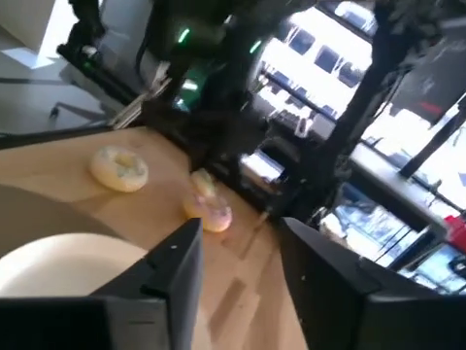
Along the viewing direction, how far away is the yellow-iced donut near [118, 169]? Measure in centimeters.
42.8
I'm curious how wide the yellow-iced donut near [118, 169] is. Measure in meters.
0.078
